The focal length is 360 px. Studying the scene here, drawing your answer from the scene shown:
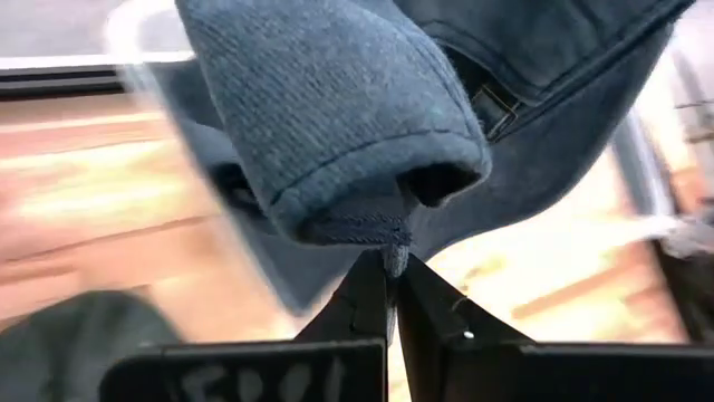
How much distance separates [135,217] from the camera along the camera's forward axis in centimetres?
32.8

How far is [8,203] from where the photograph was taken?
0.301 metres

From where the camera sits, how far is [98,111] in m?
0.339

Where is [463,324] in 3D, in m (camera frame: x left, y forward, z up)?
(-0.018, 0.064, -0.021)

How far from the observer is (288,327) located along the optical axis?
0.348 metres

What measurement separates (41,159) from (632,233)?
0.713 meters

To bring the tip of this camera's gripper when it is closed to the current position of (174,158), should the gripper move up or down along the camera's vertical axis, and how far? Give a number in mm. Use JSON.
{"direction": "up", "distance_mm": 64}

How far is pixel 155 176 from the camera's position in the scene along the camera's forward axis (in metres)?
0.341

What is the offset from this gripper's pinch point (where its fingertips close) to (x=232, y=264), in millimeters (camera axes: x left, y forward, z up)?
(132, 236, -38)

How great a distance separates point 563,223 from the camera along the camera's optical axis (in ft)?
1.590

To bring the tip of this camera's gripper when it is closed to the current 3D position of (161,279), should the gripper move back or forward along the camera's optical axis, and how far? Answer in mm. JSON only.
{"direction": "forward", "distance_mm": 214}

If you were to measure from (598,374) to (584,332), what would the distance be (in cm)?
51.4

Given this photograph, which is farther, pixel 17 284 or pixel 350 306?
pixel 17 284

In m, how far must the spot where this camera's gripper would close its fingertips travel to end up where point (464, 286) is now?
0.335

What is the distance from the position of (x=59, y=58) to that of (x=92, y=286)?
0.213 meters

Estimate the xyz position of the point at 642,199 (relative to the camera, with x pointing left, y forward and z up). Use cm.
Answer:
(-42.7, 54.1, 0.7)

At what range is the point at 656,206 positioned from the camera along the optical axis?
53.0cm

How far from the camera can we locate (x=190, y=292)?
1.079 feet

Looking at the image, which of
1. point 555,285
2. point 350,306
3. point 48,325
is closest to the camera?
point 350,306

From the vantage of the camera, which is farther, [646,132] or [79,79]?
[646,132]

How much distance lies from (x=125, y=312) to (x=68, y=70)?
0.751ft

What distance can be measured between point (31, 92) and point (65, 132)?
0.144ft

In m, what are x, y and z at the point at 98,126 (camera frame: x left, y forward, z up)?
(0.246, 0.336, 0.073)

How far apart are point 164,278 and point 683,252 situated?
649mm

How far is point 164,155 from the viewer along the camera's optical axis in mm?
348

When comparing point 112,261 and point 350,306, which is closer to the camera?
point 350,306

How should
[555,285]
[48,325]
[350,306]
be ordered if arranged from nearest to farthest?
[350,306] → [48,325] → [555,285]
